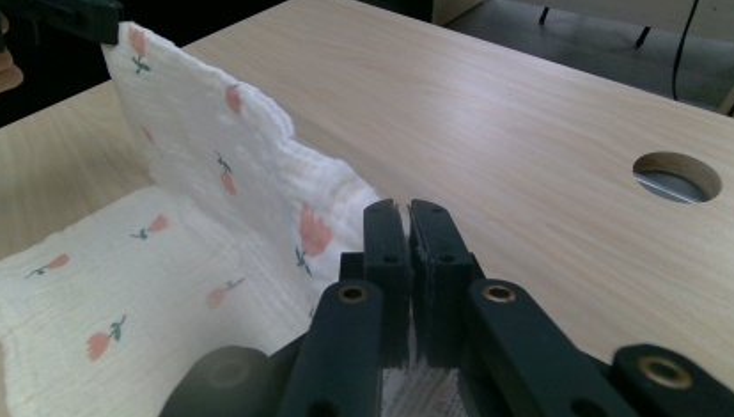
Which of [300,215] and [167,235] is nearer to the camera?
[300,215]

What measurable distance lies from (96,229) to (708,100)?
5.477 ft

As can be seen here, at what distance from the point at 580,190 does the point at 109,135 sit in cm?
44.2

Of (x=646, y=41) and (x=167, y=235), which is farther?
(x=646, y=41)

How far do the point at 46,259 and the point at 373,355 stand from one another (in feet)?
1.11

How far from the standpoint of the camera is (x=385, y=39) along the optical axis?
0.45 m

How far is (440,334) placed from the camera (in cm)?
7.8

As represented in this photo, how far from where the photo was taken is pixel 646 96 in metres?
0.31

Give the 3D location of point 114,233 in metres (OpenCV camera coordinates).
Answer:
(-0.197, 0.019, 0.299)

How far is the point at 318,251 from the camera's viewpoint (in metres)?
0.13

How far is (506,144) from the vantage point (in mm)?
299

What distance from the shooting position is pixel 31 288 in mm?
272

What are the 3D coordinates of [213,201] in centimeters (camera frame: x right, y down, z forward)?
(-10.4, -0.5, 26.1)

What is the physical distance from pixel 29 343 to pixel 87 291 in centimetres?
4.1

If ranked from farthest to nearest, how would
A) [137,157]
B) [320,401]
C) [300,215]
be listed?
[137,157] → [300,215] → [320,401]

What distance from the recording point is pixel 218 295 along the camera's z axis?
0.803ft

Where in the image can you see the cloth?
[213,174]

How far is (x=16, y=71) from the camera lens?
0.898 ft
